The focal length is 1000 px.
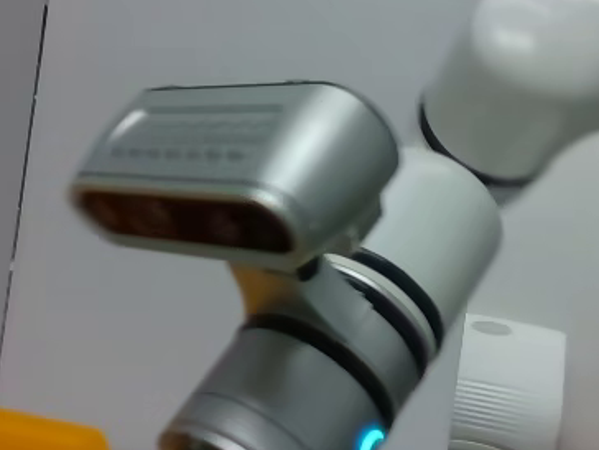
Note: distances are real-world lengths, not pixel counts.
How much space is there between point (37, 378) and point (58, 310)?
0.065 m

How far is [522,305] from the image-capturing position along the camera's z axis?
3095mm

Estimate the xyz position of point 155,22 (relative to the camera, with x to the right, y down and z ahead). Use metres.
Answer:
(-0.128, -0.181, 0.887)

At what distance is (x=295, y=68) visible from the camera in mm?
866

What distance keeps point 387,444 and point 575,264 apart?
233.5cm

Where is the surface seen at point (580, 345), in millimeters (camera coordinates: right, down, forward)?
(836, 359, 3069)

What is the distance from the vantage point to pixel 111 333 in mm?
894

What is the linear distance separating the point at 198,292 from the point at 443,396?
227 millimetres

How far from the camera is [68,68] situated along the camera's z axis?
2.954ft

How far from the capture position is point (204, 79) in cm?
87.9

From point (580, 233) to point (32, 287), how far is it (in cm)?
241.0

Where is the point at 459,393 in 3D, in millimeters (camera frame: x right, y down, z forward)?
(465, 489, 2960)

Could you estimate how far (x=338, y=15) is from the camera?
859 mm

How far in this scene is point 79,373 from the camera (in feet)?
2.950

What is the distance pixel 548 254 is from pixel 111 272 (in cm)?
237.1

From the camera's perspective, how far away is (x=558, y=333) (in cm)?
303.3

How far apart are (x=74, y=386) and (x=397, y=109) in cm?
37.8

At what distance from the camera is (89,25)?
2.943ft
